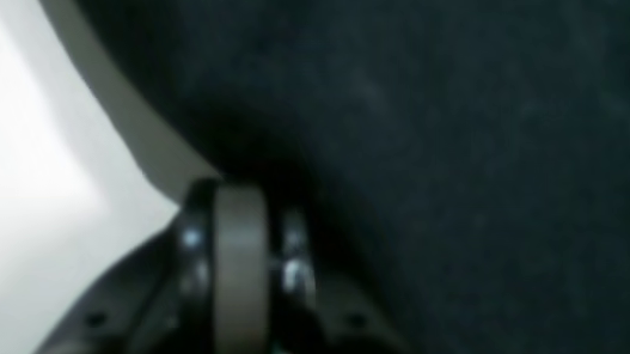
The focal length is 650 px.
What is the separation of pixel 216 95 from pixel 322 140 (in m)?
0.019

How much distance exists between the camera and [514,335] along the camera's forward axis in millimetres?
124

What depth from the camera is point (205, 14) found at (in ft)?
0.370

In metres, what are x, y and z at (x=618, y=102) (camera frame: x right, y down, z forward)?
(0.061, -0.015, 0.143)

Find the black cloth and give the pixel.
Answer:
[527, 90]

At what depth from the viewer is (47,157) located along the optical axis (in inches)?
4.67

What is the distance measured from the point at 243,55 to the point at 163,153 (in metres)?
0.026

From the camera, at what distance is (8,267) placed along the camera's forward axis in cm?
11.5

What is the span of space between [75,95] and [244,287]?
5.5cm

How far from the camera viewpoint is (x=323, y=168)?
110mm

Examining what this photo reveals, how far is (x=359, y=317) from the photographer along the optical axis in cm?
9.0

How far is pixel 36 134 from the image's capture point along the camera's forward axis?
4.66 inches

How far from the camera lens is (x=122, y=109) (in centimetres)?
12.3

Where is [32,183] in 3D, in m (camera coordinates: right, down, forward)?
(-0.053, 0.001, 0.117)
